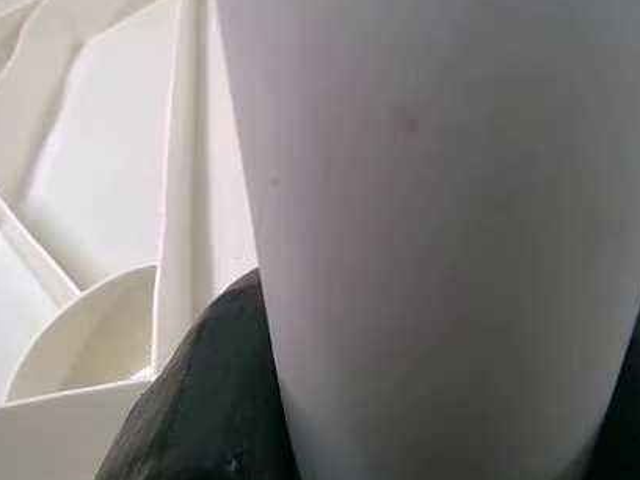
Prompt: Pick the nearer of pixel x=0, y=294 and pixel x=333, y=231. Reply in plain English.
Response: In this photo, of pixel x=0, y=294 and pixel x=333, y=231, the one closer to the camera is pixel x=333, y=231.

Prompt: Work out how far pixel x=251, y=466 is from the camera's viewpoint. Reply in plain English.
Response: Measured from the camera, pixel x=251, y=466 is 5.8 centimeters away.

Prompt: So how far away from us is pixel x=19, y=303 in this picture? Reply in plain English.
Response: Looking through the camera, pixel x=19, y=303 is about 17.2 centimeters away.

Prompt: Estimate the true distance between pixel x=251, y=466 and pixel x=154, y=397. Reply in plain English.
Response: distance from pixel x=251, y=466 to pixel x=154, y=397 is roughly 1.3 centimeters

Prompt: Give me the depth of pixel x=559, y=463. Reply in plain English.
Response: The camera is separated from pixel x=559, y=463 by 6.1 centimeters.

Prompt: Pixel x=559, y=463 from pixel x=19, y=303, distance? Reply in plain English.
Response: From pixel x=559, y=463 to pixel x=19, y=303 it is 15.0 centimeters.

